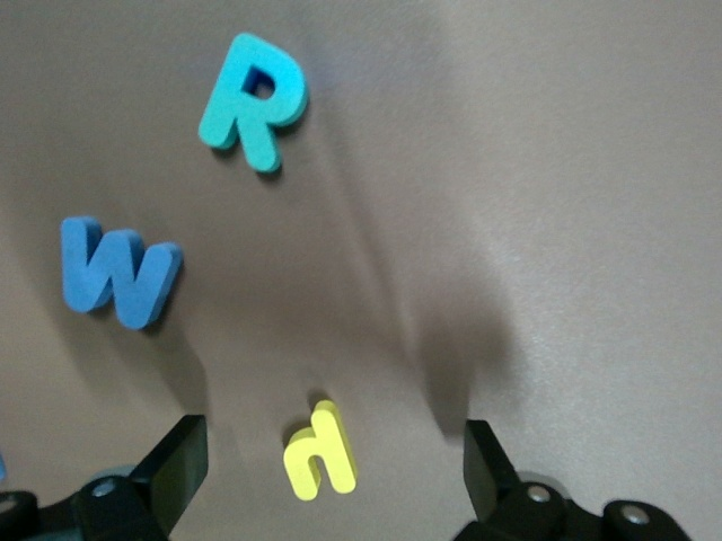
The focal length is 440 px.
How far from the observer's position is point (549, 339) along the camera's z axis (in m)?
0.144

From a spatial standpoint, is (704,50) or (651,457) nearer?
(704,50)

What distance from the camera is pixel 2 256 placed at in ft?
0.499

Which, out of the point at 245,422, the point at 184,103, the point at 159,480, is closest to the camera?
the point at 159,480

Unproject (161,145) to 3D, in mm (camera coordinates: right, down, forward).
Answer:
(-65, -42, 140)

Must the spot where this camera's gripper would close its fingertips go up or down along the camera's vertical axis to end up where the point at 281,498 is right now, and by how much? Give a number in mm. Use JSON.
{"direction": "down", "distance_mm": 23}

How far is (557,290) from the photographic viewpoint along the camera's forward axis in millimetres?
140

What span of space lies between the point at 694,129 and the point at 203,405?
0.182m

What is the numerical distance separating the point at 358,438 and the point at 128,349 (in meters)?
0.089

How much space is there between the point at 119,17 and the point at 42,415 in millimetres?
144

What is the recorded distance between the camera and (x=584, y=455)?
0.497 ft

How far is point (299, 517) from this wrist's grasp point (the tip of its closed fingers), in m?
0.034

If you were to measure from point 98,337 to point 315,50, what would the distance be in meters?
0.124

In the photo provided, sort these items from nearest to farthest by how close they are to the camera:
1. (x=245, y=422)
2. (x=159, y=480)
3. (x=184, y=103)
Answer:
(x=159, y=480), (x=184, y=103), (x=245, y=422)

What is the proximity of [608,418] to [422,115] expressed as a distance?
0.389 feet

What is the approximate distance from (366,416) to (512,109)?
111 millimetres

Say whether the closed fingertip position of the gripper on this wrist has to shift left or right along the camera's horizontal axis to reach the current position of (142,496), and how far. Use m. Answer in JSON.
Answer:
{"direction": "left", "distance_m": 0.046}

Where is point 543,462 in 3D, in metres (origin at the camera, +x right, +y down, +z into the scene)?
(0.063, 0.066, 0.153)

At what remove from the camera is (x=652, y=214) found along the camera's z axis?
13.2 centimetres

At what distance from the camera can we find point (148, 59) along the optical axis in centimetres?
13.4

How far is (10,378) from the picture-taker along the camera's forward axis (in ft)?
0.534

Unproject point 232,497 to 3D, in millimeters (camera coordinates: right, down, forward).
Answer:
(-50, 85, 167)

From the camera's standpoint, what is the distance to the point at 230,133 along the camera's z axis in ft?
0.430

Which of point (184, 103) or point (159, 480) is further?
point (184, 103)

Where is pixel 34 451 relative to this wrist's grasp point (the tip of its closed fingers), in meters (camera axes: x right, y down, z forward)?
(-0.118, 0.006, 0.005)

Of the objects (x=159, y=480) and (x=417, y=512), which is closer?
(x=159, y=480)

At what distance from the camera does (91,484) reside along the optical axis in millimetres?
104
